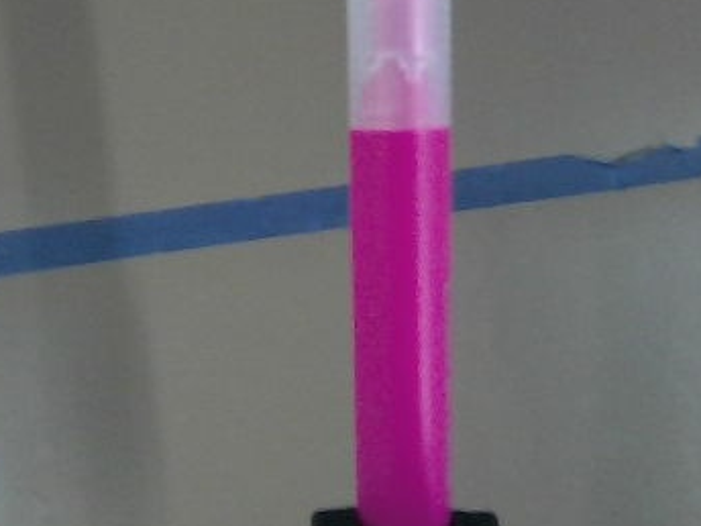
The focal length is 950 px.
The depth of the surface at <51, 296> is 216 millimeters.
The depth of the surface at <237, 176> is 218 millimeters.
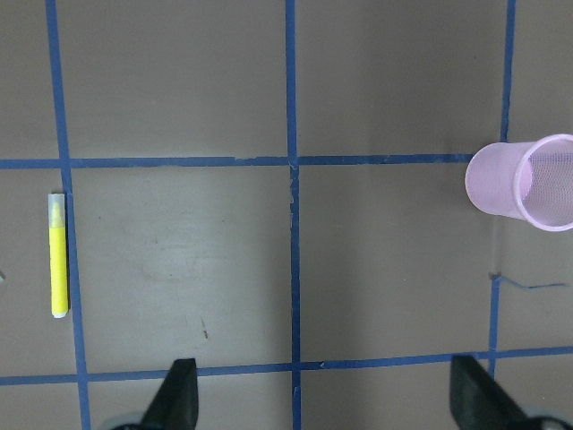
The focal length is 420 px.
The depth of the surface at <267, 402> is 489 millimeters.
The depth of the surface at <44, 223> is 440 millimeters.
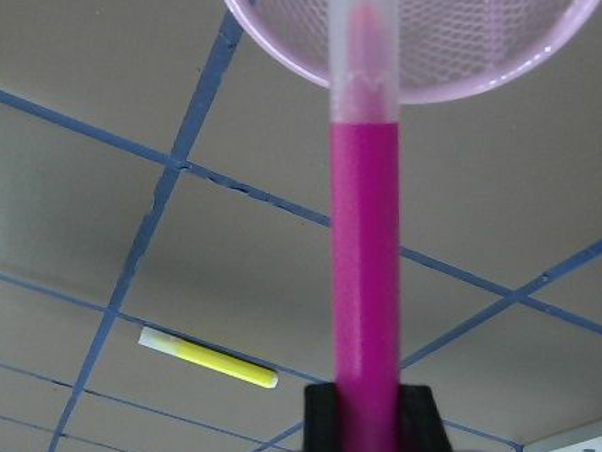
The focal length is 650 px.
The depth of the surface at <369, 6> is 130 millimeters.
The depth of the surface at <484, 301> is 443 millimeters.
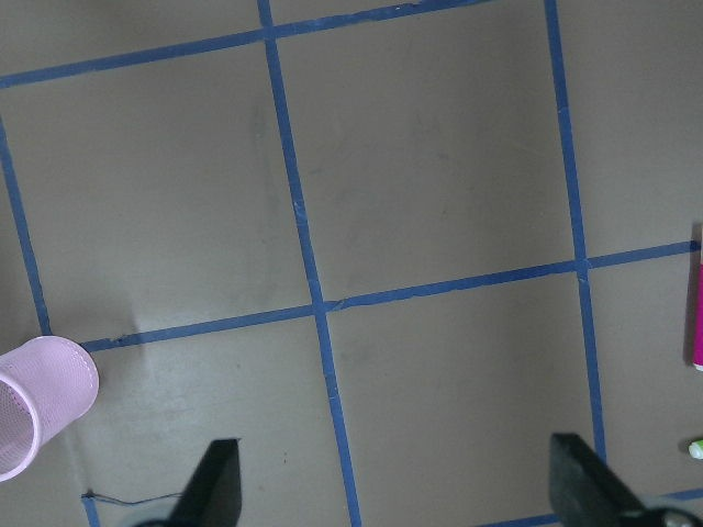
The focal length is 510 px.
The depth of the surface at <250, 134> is 439 millimeters.
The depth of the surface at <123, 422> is 472 millimeters.
